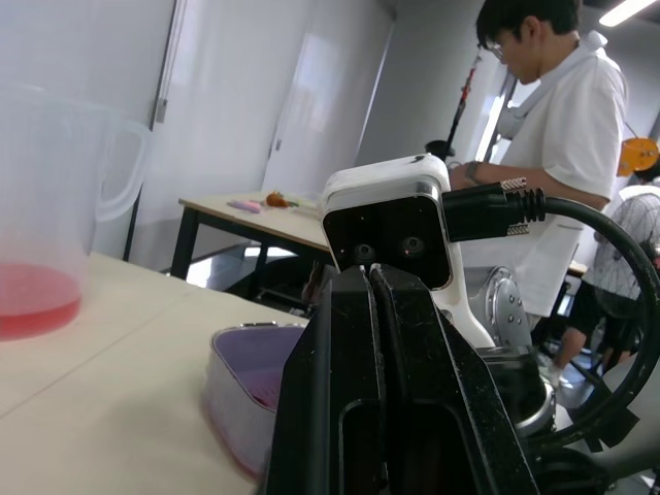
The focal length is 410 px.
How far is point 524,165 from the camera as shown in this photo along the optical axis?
0.929 metres

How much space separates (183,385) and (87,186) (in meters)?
0.250

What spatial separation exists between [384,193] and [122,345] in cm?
44.1

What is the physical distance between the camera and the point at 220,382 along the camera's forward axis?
0.360m

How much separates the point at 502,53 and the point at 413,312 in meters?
1.087

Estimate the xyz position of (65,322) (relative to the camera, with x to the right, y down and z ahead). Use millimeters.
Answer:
(-316, 87, 476)

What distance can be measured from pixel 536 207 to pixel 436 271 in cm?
4.0

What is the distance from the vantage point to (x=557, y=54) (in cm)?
92.6

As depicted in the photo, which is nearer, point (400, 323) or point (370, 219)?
point (400, 323)

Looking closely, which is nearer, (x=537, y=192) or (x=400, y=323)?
(x=400, y=323)

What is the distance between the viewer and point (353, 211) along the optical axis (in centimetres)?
13.9

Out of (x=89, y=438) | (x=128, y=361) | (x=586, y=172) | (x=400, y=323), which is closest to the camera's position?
(x=400, y=323)

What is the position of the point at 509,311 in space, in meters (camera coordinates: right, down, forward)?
(0.115, 0.041, 0.259)

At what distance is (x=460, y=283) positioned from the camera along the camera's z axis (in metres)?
0.154

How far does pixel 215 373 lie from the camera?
0.368 metres

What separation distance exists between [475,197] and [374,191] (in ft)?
0.116

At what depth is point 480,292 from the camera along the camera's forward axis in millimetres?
243

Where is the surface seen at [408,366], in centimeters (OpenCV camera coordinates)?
(1.2, 1.8, 6.1)

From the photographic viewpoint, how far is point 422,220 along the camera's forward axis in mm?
137

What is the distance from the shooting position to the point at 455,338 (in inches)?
2.65

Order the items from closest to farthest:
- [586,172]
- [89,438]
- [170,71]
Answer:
[89,438]
[586,172]
[170,71]

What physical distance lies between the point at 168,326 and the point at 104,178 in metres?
0.204

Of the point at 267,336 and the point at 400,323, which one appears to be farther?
the point at 267,336
